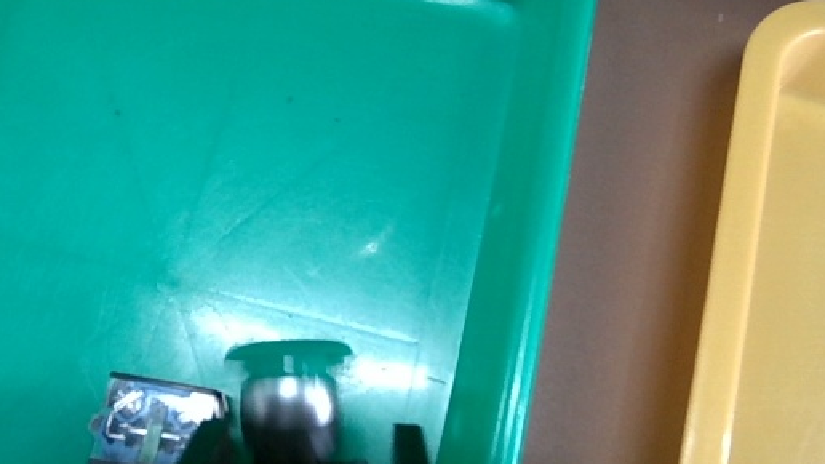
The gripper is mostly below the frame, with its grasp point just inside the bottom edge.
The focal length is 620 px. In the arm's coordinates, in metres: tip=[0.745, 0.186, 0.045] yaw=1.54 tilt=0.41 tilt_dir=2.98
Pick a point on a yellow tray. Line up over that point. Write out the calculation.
Yellow tray: pixel (771, 456)
Going straight down, the gripper lands at: (313, 459)
Gap right in the image ~ 0.161 m
Gap up in the image ~ -0.005 m
Image right, in the arm's axes = (cos(yaw), sin(yaw)) = (cos(1.54), sin(1.54)) = (0.031, 1.000)
Image up, in the arm's axes = (-sin(yaw), cos(yaw)) = (-1.000, 0.031)
Move = gap right * image right + gap up * image up = 0.161 * (0.031, 1.000) + (-0.005) * (-1.000, 0.031) = (0.010, 0.161) m
New position = tip + move = (0.745, 0.186) + (0.010, 0.161) = (0.755, 0.347) m
Length of the move = sqrt(0.010**2 + 0.161**2) = 0.161 m
Lined up before moving (within 0.02 m)? 0.161 >= 0.02, so no
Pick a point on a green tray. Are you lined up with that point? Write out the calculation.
Green tray: pixel (181, 104)
Going straight down, the gripper lands at: (313, 459)
Gap right in the image ~ -0.051 m
Gap up in the image ~ 0.128 m
Image right, in the arm's axes = (cos(yaw), sin(yaw)) = (cos(1.54), sin(1.54)) = (0.031, 1.000)
Image up, in the arm's axes = (-sin(yaw), cos(yaw)) = (-1.000, 0.031)
Move = gap right * image right + gap up * image up = -0.051 * (0.031, 1.000) + 0.128 * (-1.000, 0.031) = (-0.130, -0.047) m
New position = tip + move = (0.745, 0.186) + (-0.130, -0.047) = (0.615, 0.139) m
Length of the move = sqrt((-0.130)**2 + (-0.047)**2) = 0.138 m
Lined up (within 0.02 m)? 0.138 >= 0.02, so no
